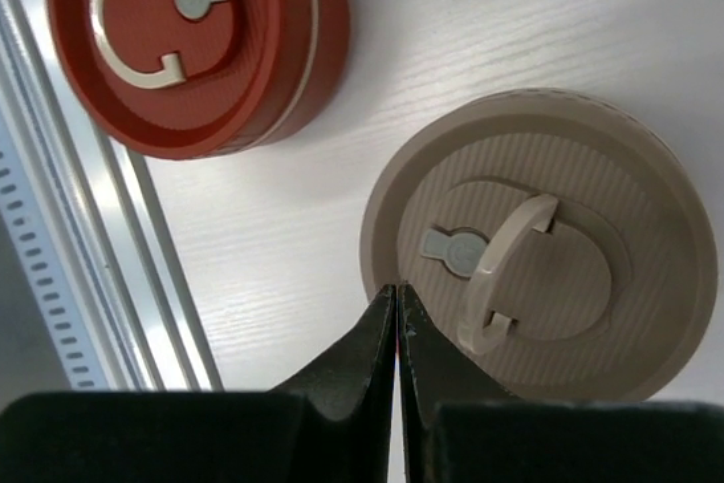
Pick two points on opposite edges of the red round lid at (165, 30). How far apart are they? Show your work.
Real size ≈ 12.3 cm
Edges: (52, 30), (346, 30)
Apparent size = 346 − 52 = 294 px
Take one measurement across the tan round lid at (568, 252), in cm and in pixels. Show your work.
Real size ≈ 10.9 cm
Edges: (406, 145), (701, 339)
Apparent size = √((701 − 406)² + (339 − 145)²) = 353 px
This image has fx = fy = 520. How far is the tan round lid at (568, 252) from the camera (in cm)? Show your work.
Distance = focal length × real size / apparent size = 520 × 10.9 / 353 = 16.1 cm
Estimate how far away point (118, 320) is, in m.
0.34
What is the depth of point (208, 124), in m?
0.21
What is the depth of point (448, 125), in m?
0.16
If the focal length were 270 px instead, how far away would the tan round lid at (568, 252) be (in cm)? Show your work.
Distance = focal length × real size / apparent size = 270 × 10.9 / 353 = 8.3 cm
